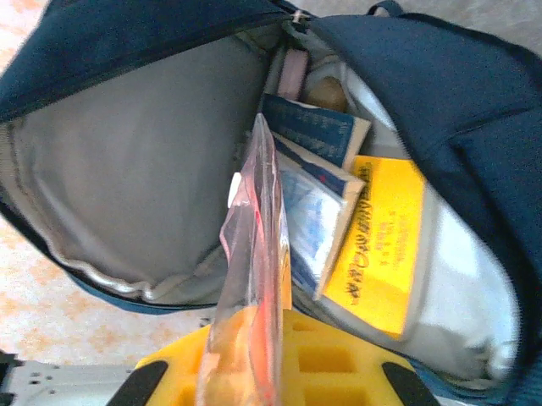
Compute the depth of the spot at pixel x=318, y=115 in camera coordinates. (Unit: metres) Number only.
0.335

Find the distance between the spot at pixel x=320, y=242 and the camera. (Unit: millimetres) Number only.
306

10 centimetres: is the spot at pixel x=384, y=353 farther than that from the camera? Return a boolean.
False

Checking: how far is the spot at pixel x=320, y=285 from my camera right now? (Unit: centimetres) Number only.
31.7

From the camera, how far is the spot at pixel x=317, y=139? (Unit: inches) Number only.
13.1

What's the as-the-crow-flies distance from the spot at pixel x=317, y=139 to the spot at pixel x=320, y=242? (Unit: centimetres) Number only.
10.4

